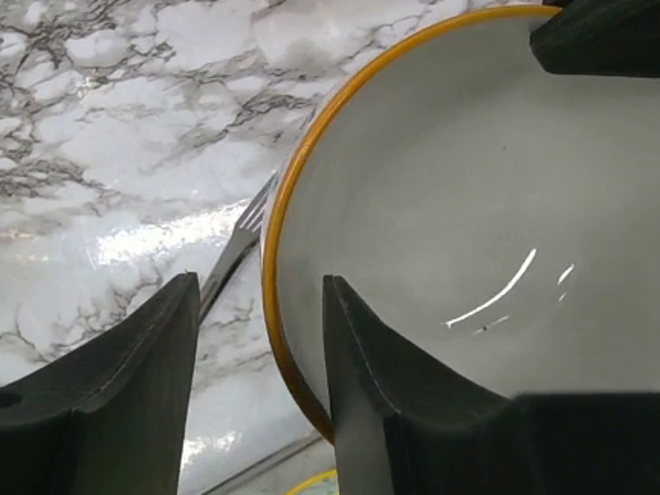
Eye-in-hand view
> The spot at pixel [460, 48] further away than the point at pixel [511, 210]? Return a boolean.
false
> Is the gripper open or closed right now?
It's open.
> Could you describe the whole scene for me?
A large, shiny pale grey dish with an orange-brown rim sits on a white surface with grey marble veining. A metal fork lies beside the dish, partly hidden, and a bit of something with a yellow edge shows at the bottom. Dark gripper fingers reach in from the lower part of the view.
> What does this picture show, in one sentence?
It shows dark gripper fingers near the orange-brown rim of a pale, glossy dish, with a fork next to it on a marble-patterned surface.
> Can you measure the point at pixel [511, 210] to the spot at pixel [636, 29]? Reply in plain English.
Best guess: 6.2cm.
